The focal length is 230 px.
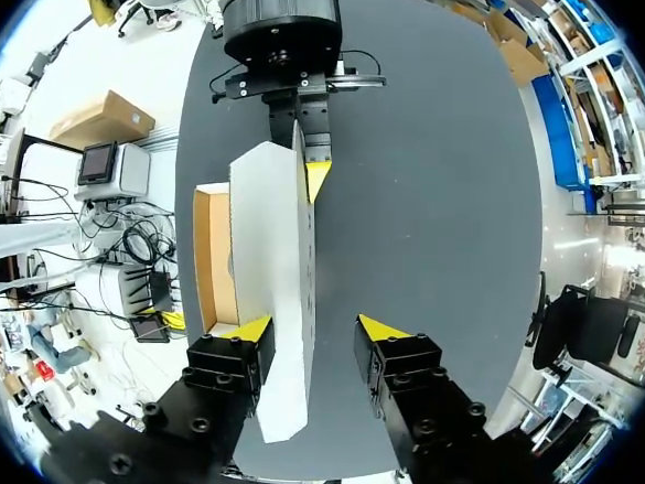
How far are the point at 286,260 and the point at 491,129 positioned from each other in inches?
17.51

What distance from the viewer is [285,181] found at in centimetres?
12.5

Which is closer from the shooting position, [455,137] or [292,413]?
[292,413]

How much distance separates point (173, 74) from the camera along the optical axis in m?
0.931

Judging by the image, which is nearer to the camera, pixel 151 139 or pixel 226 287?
pixel 226 287

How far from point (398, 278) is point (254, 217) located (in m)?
0.249

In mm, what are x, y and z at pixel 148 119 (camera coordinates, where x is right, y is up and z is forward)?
(-954, 669, 874)

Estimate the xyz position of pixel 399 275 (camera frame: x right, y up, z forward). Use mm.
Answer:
(109, -47, 315)

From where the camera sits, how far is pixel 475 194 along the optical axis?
31.7cm

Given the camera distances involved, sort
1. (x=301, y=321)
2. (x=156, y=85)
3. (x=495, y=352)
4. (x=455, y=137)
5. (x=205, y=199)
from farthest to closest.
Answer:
1. (x=156, y=85)
2. (x=495, y=352)
3. (x=455, y=137)
4. (x=205, y=199)
5. (x=301, y=321)

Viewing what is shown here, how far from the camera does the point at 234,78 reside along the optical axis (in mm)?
134

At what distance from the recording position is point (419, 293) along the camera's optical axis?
0.320 m

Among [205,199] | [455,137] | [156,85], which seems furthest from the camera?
[156,85]

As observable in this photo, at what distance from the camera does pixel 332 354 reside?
0.317m

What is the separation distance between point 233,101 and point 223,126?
4.2 cm

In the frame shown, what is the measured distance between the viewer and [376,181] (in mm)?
304

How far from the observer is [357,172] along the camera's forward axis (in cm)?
30.2

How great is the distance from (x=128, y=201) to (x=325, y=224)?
1.089 meters

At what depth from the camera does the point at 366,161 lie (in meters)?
0.302

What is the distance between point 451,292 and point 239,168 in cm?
34.7

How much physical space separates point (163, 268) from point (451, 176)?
115.6 cm

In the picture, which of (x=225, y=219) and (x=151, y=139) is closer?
(x=225, y=219)

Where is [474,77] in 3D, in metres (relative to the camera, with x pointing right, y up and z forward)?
(0.312, 0.330, 0.305)
